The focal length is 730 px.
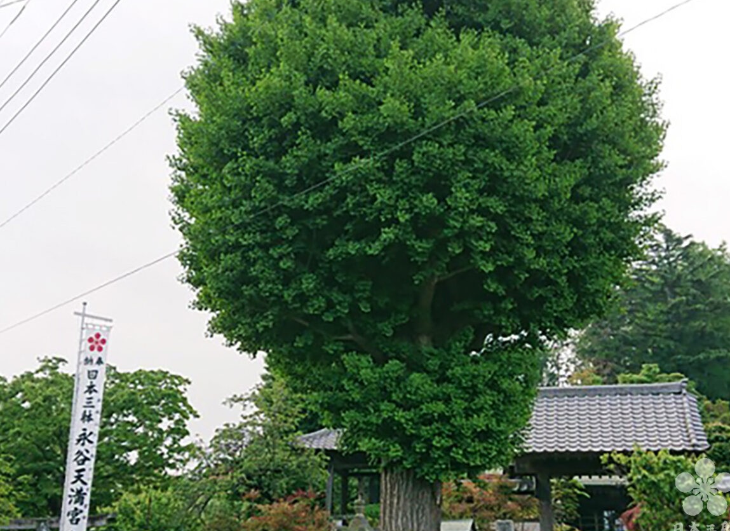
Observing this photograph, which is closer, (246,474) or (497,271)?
(497,271)

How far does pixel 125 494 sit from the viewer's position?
1247cm

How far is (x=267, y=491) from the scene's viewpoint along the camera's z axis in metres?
12.2

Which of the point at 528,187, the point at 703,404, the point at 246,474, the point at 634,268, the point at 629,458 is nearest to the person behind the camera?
the point at 528,187

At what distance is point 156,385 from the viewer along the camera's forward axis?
1699 centimetres

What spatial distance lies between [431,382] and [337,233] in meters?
2.03

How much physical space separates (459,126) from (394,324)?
8.30 feet

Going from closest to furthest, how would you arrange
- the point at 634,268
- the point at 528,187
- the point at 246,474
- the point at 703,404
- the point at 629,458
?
the point at 528,187, the point at 629,458, the point at 246,474, the point at 703,404, the point at 634,268

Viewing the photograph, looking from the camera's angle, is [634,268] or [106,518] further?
[634,268]

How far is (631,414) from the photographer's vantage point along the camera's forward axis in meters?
13.7

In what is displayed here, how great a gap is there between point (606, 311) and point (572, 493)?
8786 millimetres

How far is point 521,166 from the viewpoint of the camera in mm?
7724

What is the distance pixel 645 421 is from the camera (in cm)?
1320

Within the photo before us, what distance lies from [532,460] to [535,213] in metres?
6.21

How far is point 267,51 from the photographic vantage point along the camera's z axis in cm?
868

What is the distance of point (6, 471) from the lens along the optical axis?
1441cm

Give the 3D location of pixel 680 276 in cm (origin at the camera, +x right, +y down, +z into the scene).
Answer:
(1377, 47, 3162)

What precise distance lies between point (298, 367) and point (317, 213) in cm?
298

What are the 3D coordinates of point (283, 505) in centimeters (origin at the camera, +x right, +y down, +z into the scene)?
(-102, 302, 908)

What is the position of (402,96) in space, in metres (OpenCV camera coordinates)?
(0.40, -1.79, 7.72)

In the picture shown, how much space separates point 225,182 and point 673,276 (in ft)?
91.7

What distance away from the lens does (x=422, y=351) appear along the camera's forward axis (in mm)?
8747

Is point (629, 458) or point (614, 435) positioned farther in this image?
point (614, 435)
